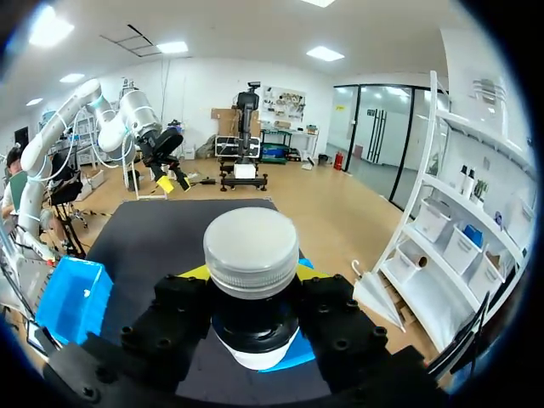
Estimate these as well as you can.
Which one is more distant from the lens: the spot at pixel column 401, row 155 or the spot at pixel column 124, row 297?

the spot at pixel column 401, row 155

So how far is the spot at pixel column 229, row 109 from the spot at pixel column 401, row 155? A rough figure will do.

3.6 m

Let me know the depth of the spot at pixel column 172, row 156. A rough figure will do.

0.5 m

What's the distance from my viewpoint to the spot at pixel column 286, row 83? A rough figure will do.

3.7 m

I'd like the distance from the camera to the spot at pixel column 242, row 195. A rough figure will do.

2.5 m

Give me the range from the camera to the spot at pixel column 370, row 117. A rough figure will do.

3.1 m

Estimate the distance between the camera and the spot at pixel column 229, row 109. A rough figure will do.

3.6 m

